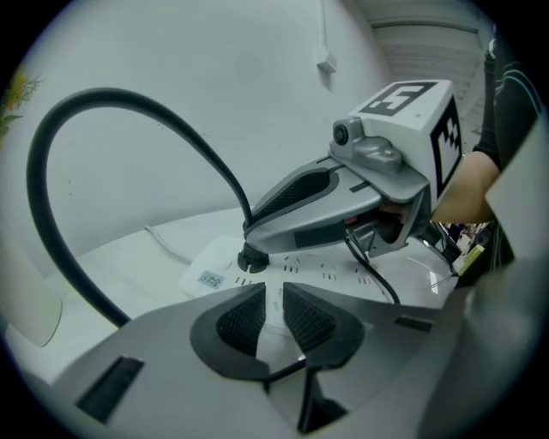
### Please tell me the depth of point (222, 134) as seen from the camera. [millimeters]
268 millimeters.

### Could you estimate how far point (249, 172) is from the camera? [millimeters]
353 millimeters.

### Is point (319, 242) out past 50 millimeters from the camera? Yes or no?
Yes.

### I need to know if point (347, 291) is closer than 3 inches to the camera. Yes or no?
No.

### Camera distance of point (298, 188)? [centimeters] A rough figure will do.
13 centimeters.

